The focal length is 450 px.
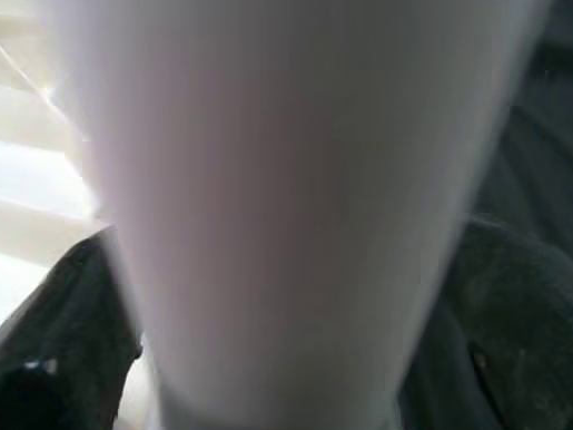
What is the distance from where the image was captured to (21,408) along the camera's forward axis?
5.4 cm

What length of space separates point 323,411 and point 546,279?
3.6 centimetres

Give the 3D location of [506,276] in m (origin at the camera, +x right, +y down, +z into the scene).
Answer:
(0.033, 0.009, 0.069)

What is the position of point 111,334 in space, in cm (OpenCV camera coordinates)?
(-2.6, 1.8, 6.6)

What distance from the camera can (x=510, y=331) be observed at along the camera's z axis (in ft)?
0.223

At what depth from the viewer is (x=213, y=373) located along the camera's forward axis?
0.061 metres

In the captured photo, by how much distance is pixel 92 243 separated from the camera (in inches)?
2.70

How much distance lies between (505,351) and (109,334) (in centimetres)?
5.8

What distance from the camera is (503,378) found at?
0.227 ft

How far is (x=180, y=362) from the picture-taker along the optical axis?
0.208ft

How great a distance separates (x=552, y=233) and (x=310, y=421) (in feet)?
0.518

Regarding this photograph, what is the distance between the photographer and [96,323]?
0.064m

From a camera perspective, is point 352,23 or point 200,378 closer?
point 352,23

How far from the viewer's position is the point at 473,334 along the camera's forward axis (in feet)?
0.239

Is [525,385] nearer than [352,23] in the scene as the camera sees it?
No

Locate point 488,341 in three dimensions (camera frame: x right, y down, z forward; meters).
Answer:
(0.031, 0.019, 0.071)

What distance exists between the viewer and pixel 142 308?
67mm
